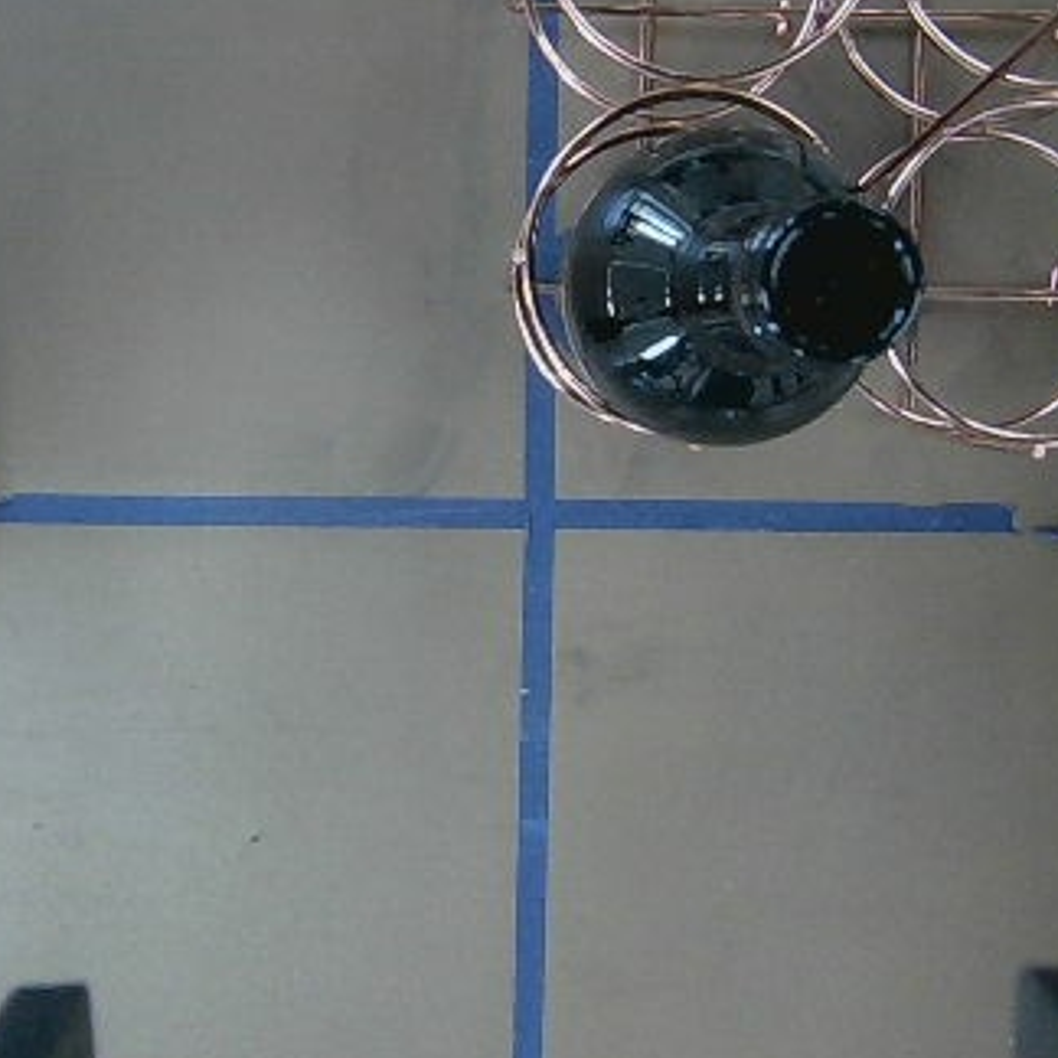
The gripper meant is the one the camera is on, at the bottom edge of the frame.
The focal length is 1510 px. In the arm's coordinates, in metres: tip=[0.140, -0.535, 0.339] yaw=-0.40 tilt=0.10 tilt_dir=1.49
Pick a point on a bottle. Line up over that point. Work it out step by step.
Bottle: pixel (733, 288)
Spot straight below the gripper: (506, 634)
Error right in the image ≈ 0.038 m
Error up in the image ≈ 0.088 m
Image right, in the arm's axes = (cos(yaw), sin(yaw)) = (cos(-0.40), sin(-0.40)) = (0.921, -0.389)
Image up, in the arm's axes = (-sin(yaw), cos(yaw)) = (0.389, 0.921)
Move = error right · image right + error up · image up = 0.038 · (0.921, -0.389) + 0.088 · (0.389, 0.921) = (0.069, 0.066) m
Goal = tip + move = (0.140, -0.535) + (0.069, 0.066) = (0.209, -0.469) m
Length of the move = √(0.069² + 0.066²) = 0.095 m
Lined up before moving (within 0.02 m)? 0.095 ≥ 0.02, so no
